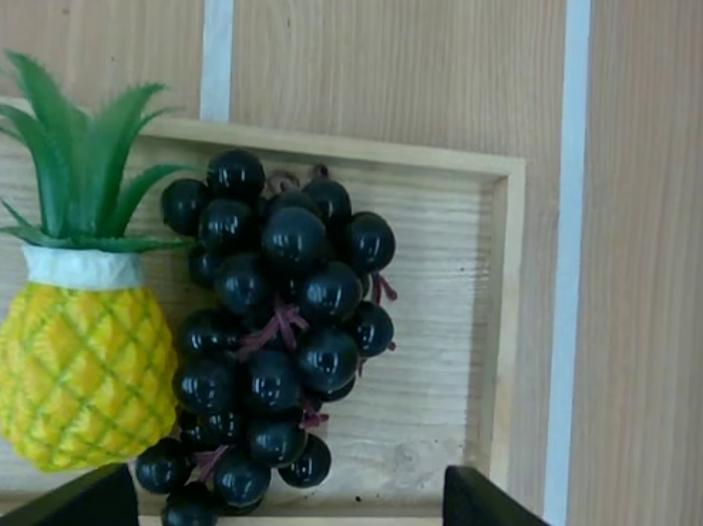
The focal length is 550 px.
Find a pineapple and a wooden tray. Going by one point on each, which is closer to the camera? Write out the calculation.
Pineapple: pixel (84, 353), depth ~ 16.7 cm
Wooden tray: pixel (429, 404), depth ~ 24.4 cm
Depths: 16.7 < 24.4
Answer: pineapple
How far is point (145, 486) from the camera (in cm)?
20.5
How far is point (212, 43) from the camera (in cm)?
23.3
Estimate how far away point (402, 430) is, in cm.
24.2
